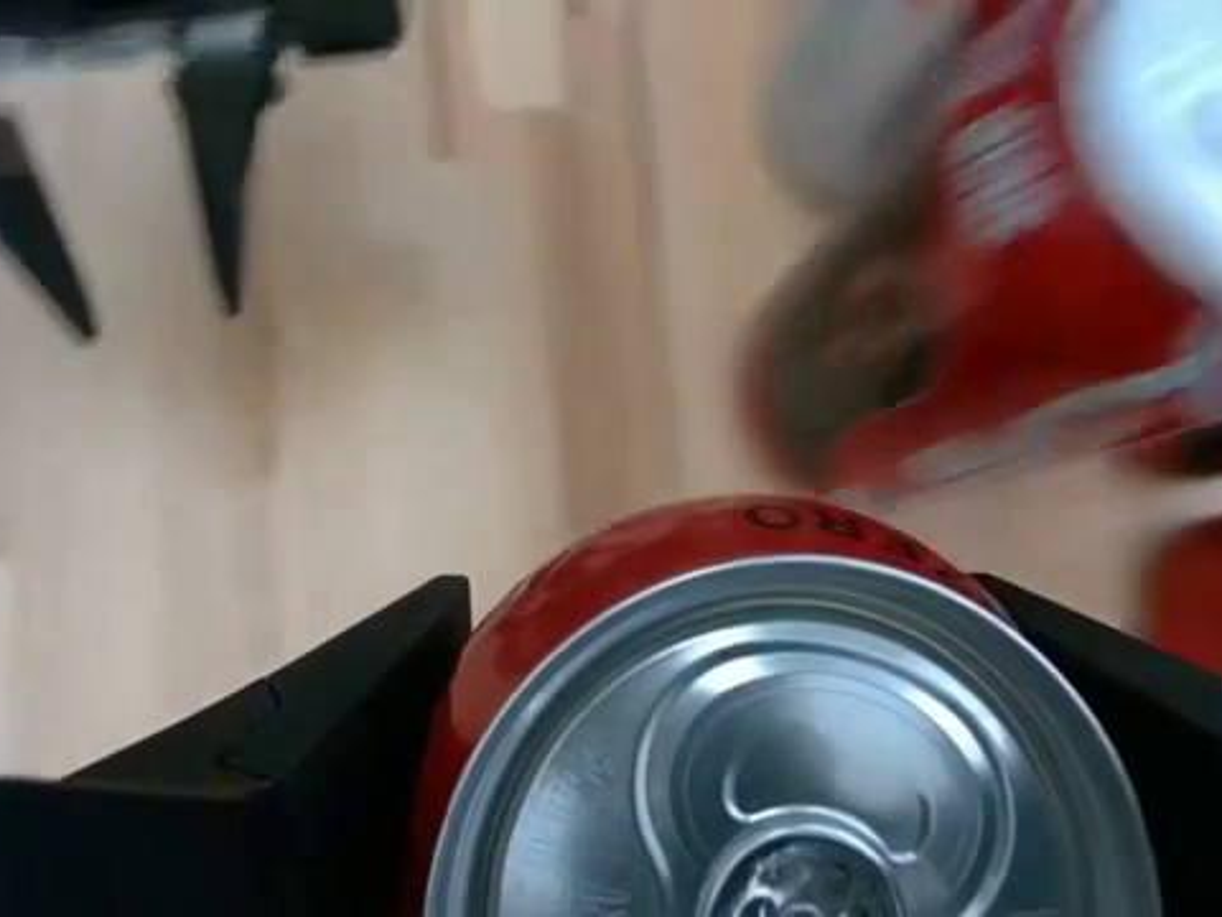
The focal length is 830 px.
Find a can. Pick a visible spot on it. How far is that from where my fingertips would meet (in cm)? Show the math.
Where the fingertips would meet: at (728, 605), depth ≈ 10.9 cm
Can: at (762, 729), depth ≈ 7.0 cm
Forward = object depth − fingertip depth = 7.0 − 10.9 = -3.9 cm
Right of the fingertips ≈ -0.1 cm
Down from the fingertips ≈ 0.4 cm
Straight-line distance = √(forward² + right² + down²) = √((-3.9)² + (-0.1)² + 0.4²) = 3.9 cm
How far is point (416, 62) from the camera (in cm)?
37.0
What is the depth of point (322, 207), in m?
0.348
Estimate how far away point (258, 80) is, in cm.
23.1
